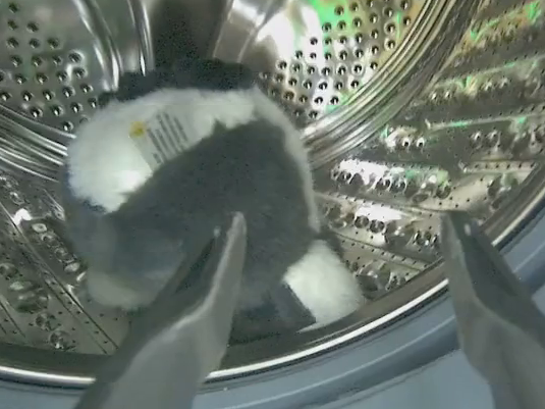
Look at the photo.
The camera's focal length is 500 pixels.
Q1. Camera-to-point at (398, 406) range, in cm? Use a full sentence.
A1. Along the camera's viewing axis, the point at (398, 406) is 23.7 centimetres out.

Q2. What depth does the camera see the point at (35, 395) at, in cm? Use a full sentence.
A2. The distance between the lens and the point at (35, 395) is 22.3 centimetres.

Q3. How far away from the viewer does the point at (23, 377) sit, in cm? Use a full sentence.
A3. The point at (23, 377) has a depth from the camera of 22.5 centimetres.

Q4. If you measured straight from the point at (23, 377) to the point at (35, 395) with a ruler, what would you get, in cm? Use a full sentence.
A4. distance from the point at (23, 377) to the point at (35, 395) is roughly 0.9 centimetres

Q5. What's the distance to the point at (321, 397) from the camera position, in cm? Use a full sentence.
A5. The point at (321, 397) is at a depth of 25.7 centimetres.

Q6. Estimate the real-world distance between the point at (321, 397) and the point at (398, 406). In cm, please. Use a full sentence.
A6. The segment joining the point at (321, 397) and the point at (398, 406) has a length of 4.1 centimetres.

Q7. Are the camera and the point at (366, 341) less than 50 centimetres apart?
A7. yes

